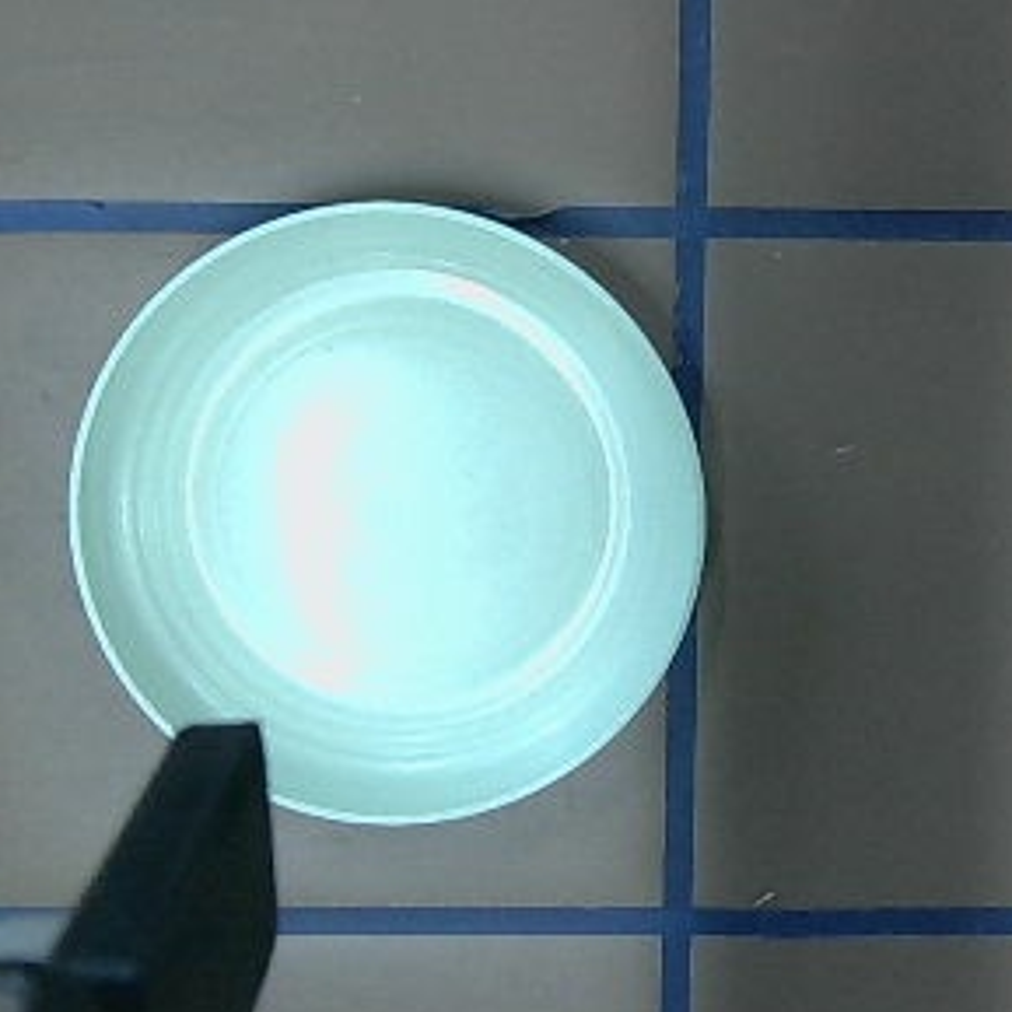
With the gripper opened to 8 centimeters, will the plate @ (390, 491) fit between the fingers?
No
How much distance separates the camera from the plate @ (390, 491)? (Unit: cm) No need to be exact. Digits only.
52
